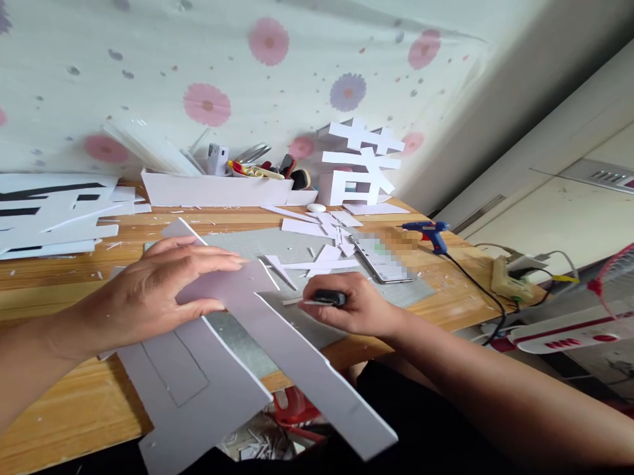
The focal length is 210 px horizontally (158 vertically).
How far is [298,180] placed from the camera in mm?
496

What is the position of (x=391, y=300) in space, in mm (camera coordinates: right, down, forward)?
(123, 140, 366)

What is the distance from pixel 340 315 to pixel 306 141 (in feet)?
1.91

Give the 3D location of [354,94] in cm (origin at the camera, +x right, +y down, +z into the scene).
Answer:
(8.9, -46.0, 50.5)

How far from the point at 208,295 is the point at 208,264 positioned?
0.06m

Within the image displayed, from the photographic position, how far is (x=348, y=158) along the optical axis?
54.7 cm

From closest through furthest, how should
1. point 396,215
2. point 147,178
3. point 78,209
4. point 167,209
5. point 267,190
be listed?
1. point 78,209
2. point 147,178
3. point 167,209
4. point 267,190
5. point 396,215

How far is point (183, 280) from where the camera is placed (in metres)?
0.14

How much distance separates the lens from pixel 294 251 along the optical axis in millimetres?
403

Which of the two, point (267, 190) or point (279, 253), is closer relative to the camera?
point (279, 253)

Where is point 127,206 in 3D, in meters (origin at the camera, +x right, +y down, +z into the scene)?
(-0.338, -0.073, 0.332)

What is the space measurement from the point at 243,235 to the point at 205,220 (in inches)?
3.93

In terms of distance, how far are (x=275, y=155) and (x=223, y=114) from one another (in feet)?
0.54

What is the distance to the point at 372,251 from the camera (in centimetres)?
44.9

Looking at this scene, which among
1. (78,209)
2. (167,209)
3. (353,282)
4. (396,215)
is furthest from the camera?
(396,215)

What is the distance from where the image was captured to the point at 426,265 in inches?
19.33

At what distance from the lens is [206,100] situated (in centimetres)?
40.2

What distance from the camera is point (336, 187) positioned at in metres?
0.56

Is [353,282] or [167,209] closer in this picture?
[353,282]

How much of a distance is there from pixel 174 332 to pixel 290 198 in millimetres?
455

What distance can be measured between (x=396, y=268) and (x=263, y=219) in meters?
0.31

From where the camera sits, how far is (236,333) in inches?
6.93

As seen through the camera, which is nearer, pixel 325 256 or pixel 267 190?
pixel 325 256
